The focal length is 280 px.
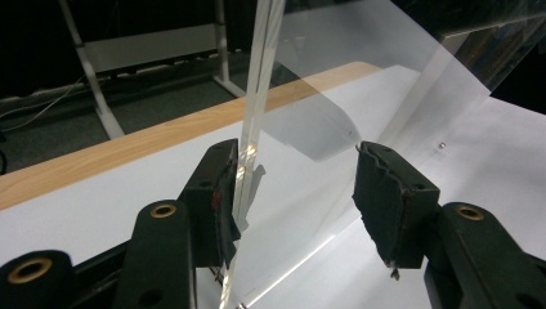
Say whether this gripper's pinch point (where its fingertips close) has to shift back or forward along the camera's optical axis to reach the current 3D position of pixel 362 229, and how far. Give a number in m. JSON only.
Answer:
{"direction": "forward", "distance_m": 0.147}

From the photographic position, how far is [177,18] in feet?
5.93

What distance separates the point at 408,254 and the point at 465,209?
0.065 feet

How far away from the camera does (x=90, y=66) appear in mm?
1378

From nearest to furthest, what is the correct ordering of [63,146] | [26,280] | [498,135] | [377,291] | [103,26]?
[26,280]
[377,291]
[498,135]
[63,146]
[103,26]

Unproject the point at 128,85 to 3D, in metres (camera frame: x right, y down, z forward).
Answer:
(-0.961, -0.458, 1.843)

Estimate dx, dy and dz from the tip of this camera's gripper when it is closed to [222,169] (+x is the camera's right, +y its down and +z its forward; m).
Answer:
(-0.025, 0.002, -0.028)

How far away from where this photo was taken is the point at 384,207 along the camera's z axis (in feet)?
0.28

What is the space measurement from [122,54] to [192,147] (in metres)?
1.45

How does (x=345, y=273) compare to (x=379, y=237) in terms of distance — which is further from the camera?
(x=345, y=273)

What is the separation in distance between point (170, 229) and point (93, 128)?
5.673ft

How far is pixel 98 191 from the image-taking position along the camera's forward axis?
0.933 feet

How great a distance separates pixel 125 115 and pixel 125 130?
17.0 centimetres

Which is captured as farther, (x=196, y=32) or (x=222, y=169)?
(x=196, y=32)

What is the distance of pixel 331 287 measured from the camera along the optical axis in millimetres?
215

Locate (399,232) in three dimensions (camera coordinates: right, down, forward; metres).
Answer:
(0.035, 0.021, 0.077)

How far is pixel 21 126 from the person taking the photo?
58.32 inches

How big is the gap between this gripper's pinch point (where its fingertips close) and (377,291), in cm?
16.2

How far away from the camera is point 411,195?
73 mm

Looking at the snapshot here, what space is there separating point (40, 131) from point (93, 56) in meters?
0.49

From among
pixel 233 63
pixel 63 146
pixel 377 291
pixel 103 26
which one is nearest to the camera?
pixel 377 291

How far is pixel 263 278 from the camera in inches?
8.32

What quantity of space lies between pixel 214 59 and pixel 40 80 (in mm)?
1178

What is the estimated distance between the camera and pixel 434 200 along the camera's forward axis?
7.3 cm

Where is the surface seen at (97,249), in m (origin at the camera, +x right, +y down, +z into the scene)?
(-0.148, 0.079, 0.233)

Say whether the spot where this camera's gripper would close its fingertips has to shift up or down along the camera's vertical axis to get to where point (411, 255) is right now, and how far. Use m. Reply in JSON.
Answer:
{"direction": "down", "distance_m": 0.027}

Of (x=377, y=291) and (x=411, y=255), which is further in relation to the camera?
(x=377, y=291)
